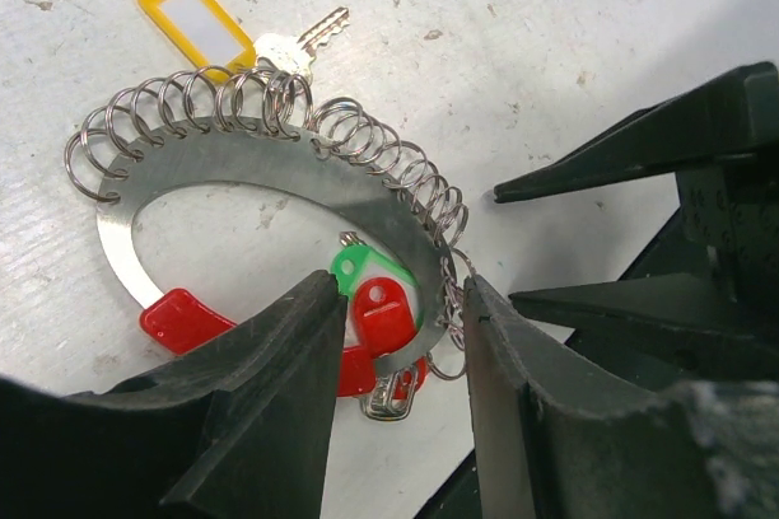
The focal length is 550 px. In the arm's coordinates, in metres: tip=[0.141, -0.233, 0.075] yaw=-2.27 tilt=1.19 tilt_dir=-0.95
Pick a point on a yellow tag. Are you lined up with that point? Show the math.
Yellow tag: pixel (176, 0)
Spot straight below the gripper: (312, 300)
Offset right in the picture ~ -0.059 m
Offset up in the picture ~ 0.103 m
Picture right, in the arm's axes = (cos(yaw), sin(yaw)) = (cos(-2.27), sin(-2.27)) = (-0.644, -0.765)
Picture up, in the arm's axes = (-sin(yaw), cos(yaw)) = (0.765, -0.644)
Move = offset right * picture right + offset up * picture up = -0.059 * (-0.644, -0.765) + 0.103 * (0.765, -0.644) = (0.117, -0.021) m
Target = tip + move = (0.141, -0.233) + (0.117, -0.021) = (0.258, -0.254) m
Distance to move = sqrt(0.117**2 + (-0.021)**2) = 0.119 m
Lined up (within 0.02 m)? 0.119 >= 0.02, so no
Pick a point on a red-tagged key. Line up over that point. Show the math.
Red-tagged key: pixel (183, 325)
Spot straight below the gripper: (312, 300)
Offset right in the picture ~ -0.045 m
Offset up in the picture ~ -0.010 m
Picture right, in the arm's axes = (cos(yaw), sin(yaw)) = (cos(-2.27), sin(-2.27)) = (-0.644, -0.765)
Picture up, in the arm's axes = (-sin(yaw), cos(yaw)) = (0.765, -0.644)
Move = offset right * picture right + offset up * picture up = -0.045 * (-0.644, -0.765) + (-0.010) * (0.765, -0.644) = (0.021, 0.041) m
Target = tip + move = (0.141, -0.233) + (0.021, 0.041) = (0.162, -0.192) m
Distance to move = sqrt(0.021**2 + 0.041**2) = 0.046 m
Lined up to begin with (within 0.02 m)? 0.046 >= 0.02, so no
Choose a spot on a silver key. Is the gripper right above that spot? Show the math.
Silver key: pixel (288, 51)
Spot straight below the gripper: (312, 300)
Offset right in the picture ~ -0.017 m
Offset up in the picture ~ 0.096 m
Picture right, in the arm's axes = (cos(yaw), sin(yaw)) = (cos(-2.27), sin(-2.27)) = (-0.644, -0.765)
Picture up, in the arm's axes = (-sin(yaw), cos(yaw)) = (0.765, -0.644)
Move = offset right * picture right + offset up * picture up = -0.017 * (-0.644, -0.765) + 0.096 * (0.765, -0.644) = (0.084, -0.049) m
Target = tip + move = (0.141, -0.233) + (0.084, -0.049) = (0.225, -0.282) m
Distance to move = sqrt(0.084**2 + (-0.049)**2) = 0.097 m
Lined up (within 0.02 m)? 0.097 >= 0.02, so no
